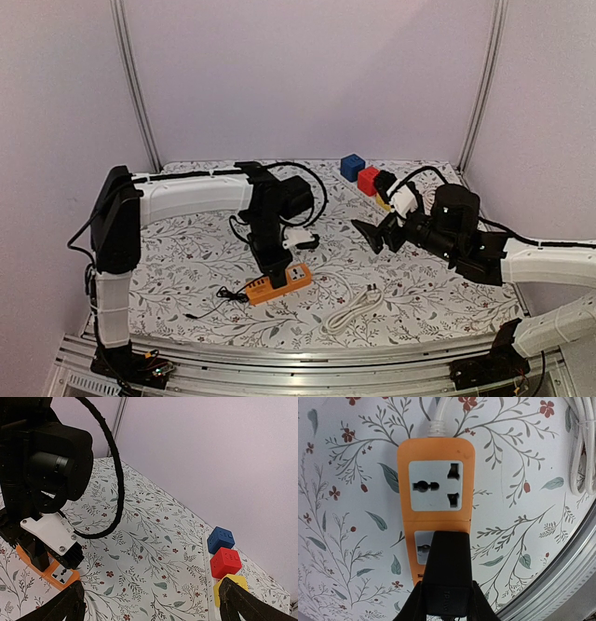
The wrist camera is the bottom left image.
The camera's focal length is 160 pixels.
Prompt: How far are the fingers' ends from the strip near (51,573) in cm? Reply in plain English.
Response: The distance from the fingertips to the strip near (51,573) is 25.7 cm.

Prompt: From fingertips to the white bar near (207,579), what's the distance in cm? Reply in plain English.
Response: The Euclidean distance from the gripper fingertips to the white bar near (207,579) is 34.7 cm.

